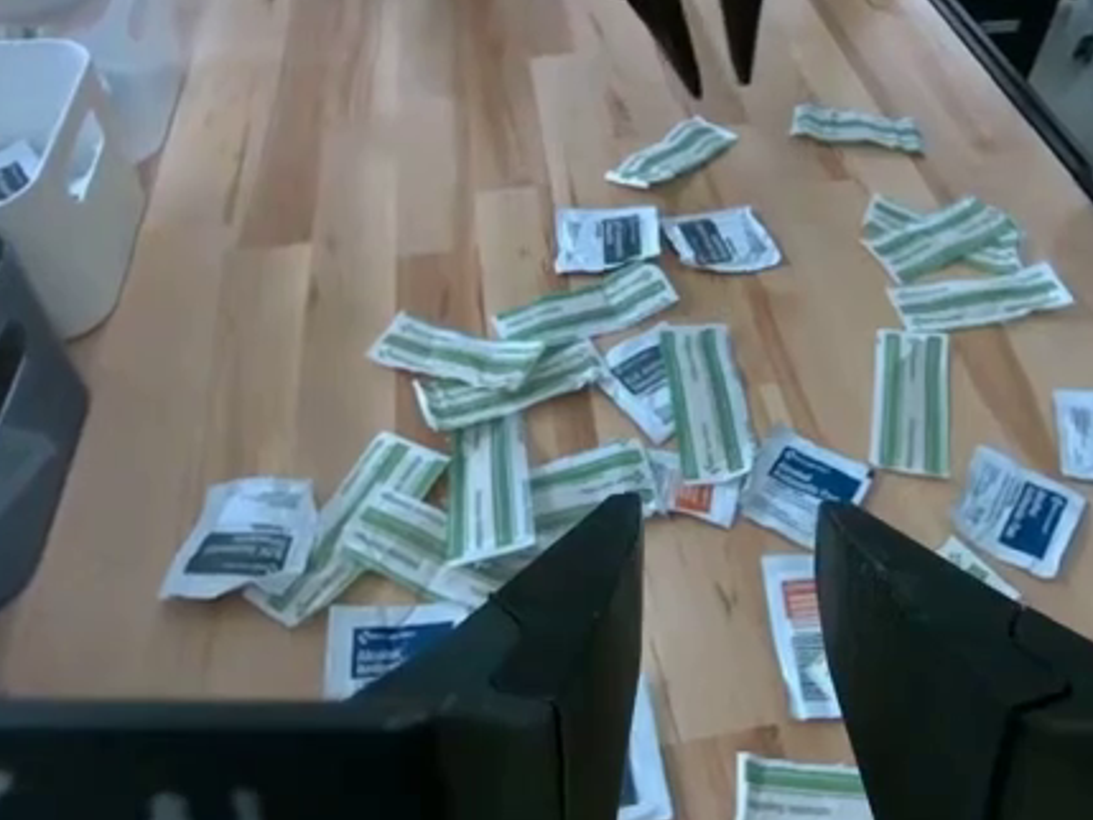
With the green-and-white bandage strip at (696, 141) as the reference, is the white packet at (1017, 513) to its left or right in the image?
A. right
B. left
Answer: A
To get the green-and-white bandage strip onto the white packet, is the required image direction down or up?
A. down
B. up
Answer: A
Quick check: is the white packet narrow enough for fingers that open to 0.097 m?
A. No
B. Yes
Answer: B
